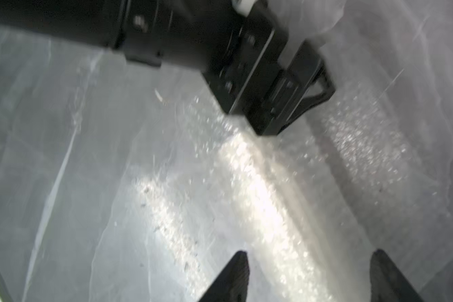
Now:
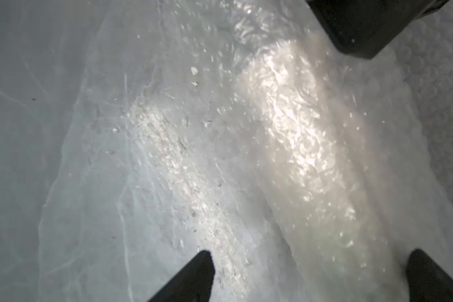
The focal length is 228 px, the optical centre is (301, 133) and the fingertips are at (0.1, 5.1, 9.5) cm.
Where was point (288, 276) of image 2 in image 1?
[262, 283]
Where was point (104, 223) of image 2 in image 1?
[136, 255]
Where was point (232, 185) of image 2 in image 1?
[221, 219]
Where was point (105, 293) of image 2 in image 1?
out of view
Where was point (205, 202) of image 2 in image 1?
[204, 233]
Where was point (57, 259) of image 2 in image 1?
[102, 285]
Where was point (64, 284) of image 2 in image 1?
out of view
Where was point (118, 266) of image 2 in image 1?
[143, 287]
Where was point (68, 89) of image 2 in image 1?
[118, 168]
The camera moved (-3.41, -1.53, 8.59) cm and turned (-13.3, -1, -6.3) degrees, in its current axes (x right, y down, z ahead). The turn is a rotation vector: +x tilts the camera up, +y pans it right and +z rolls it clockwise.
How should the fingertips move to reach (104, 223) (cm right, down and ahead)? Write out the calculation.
Match in image 1: (136, 255)
Lens distortion: small, but non-square pixels can throw off triangulation
Estimated depth ≈ 13.8 cm
Right of the camera ≈ -12.0 cm
Down from the camera ≈ 5.1 cm
Offset = (right, down, depth) - fingertips = (-12.0, 5.1, 13.8) - (0.1, 5.1, 9.5) = (-12.1, 0.0, 4.3) cm
Between the fingers? no
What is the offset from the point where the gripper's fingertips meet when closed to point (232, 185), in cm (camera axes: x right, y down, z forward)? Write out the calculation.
Match in image 1: (221, 219)
Lens distortion: small, but non-square pixels can throw off triangulation
Estimated depth ≈ 14.5 cm
Right of the camera ≈ -4.4 cm
Down from the camera ≈ 3.1 cm
Offset = (right, down, depth) - fingertips = (-4.4, 3.1, 14.5) - (0.1, 5.1, 9.5) = (-4.5, -2.0, 5.0) cm
Between the fingers? no
